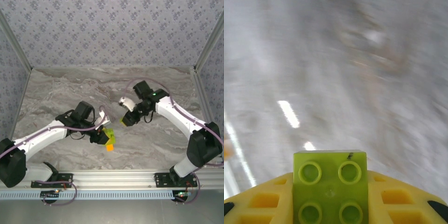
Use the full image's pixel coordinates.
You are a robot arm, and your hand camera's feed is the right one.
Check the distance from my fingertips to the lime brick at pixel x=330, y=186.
0.7 in
